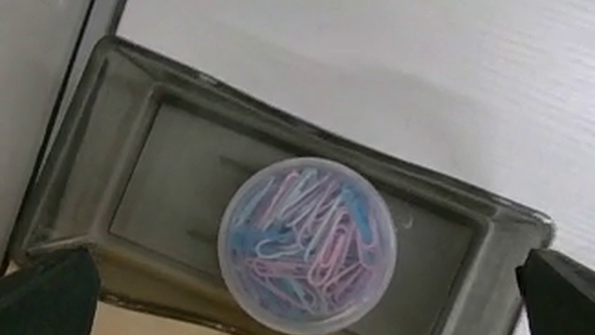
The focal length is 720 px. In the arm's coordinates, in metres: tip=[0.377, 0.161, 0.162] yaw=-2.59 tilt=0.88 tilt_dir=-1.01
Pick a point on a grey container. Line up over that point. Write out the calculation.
Grey container: at (158, 143)
Going straight down, the gripper lands at: (324, 231)
Offset right in the picture ≈ -0.069 m
Offset up in the picture ≈ 0.033 m
Picture right, in the arm's axes = (cos(yaw), sin(yaw)) = (cos(-2.59), sin(-2.59)) = (-0.852, -0.524)
Picture up, in the arm's axes = (-sin(yaw), cos(yaw)) = (0.524, -0.852)
Move = offset right × picture right + offset up × picture up = -0.069 × (-0.852, -0.524) + 0.033 × (0.524, -0.852) = (0.076, 0.008) m
Target = tip + move = (0.377, 0.161) + (0.076, 0.008) = (0.453, 0.169) m
Distance to move = √(0.076² + 0.008²) = 0.076 m
Already lined up (within 0.02 m)? 0.076 ≥ 0.02, so no
